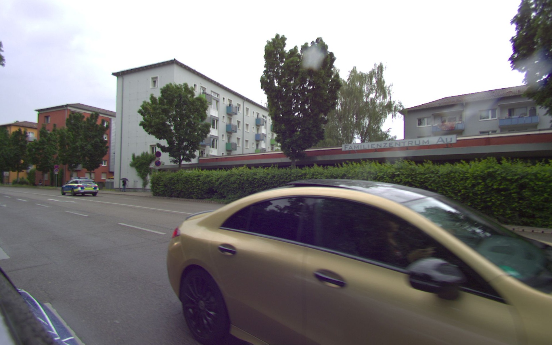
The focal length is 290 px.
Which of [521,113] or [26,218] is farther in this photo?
[521,113]

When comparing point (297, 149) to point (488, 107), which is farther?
point (488, 107)

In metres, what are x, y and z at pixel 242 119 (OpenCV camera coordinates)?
(-4.99, -8.48, 48.36)

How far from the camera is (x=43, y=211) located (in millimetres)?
13919

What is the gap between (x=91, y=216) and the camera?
11.7 m

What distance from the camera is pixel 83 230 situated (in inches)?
328

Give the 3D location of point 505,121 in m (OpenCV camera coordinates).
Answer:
(29.42, -6.15, 36.08)

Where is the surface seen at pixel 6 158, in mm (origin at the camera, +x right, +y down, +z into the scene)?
(-53737, -2584, 58014)

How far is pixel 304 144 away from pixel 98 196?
1942 centimetres

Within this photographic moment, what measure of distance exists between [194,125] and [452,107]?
118 feet

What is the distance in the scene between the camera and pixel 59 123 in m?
55.9

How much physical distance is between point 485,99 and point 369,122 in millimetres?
15129

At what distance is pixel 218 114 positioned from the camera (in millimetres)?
42410

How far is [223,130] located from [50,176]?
3846cm

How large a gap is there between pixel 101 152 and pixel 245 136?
850 inches

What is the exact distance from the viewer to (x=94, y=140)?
38015mm

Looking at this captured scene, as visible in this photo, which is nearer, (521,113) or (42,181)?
(521,113)

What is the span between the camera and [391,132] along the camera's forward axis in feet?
117

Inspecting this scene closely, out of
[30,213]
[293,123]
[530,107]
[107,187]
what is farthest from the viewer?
[107,187]

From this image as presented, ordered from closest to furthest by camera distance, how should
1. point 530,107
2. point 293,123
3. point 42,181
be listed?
point 293,123 < point 530,107 < point 42,181

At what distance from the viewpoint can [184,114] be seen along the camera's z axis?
2509 cm

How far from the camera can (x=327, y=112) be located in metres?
17.8

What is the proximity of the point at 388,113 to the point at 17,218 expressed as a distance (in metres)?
40.3
